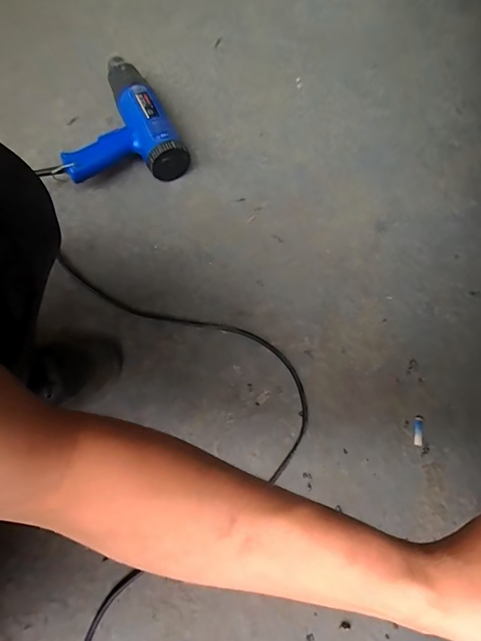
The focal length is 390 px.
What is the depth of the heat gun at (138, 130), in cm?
64.3
